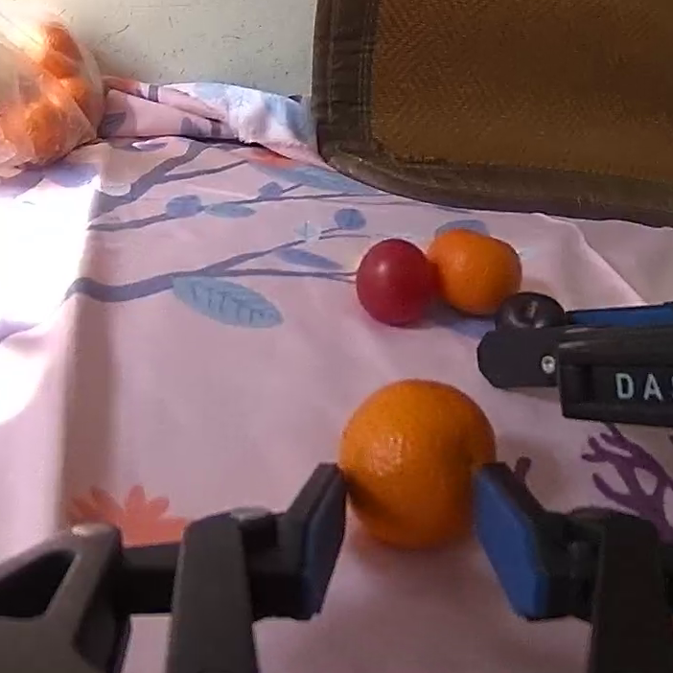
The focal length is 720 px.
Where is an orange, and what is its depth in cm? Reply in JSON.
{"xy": [418, 477], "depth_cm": 14.7}
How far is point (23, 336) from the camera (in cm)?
19.4
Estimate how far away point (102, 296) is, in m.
0.225
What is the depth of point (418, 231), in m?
0.340
